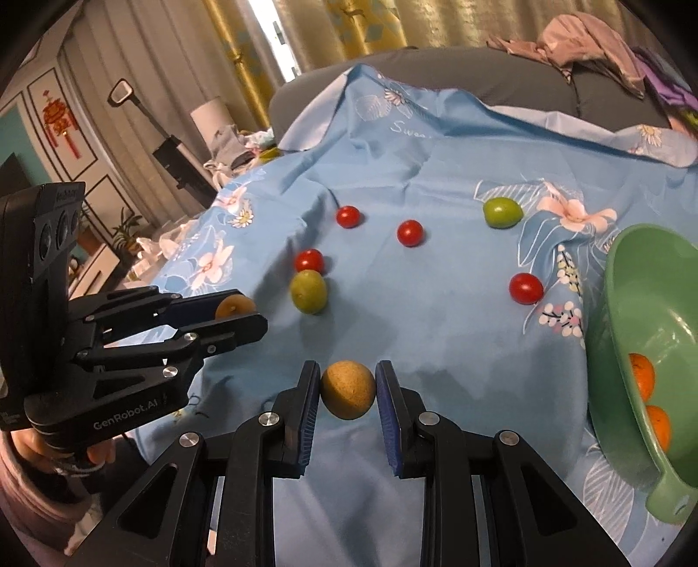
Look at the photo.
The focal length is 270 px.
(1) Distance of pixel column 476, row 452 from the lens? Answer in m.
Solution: 0.064m.
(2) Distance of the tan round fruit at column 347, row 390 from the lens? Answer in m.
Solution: 0.108m.
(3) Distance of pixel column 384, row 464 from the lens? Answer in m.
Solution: 0.136m.
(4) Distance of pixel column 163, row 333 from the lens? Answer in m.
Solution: 0.299m.
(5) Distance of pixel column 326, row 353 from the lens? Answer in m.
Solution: 0.222m.
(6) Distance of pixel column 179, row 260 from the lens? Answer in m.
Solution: 0.414m.
